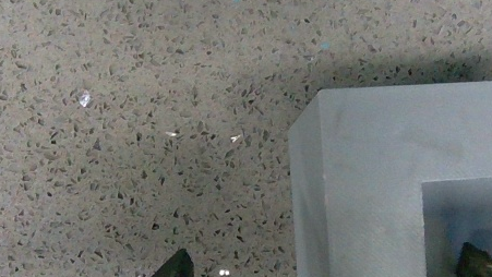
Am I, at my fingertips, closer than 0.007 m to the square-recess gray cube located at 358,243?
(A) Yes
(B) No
B
